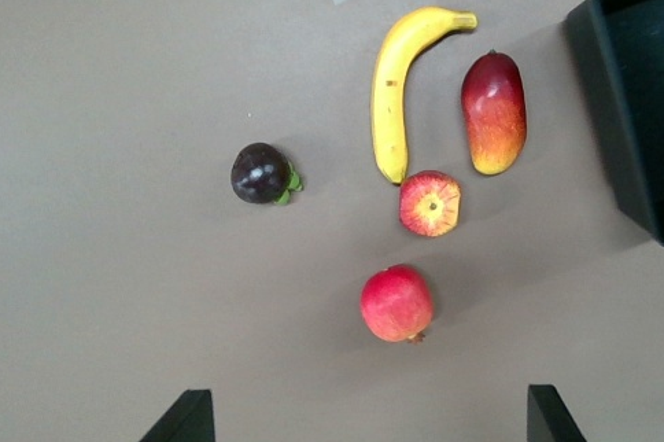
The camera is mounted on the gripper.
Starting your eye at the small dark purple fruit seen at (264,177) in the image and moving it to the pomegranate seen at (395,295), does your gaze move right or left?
right
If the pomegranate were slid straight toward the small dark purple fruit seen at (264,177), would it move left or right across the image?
left
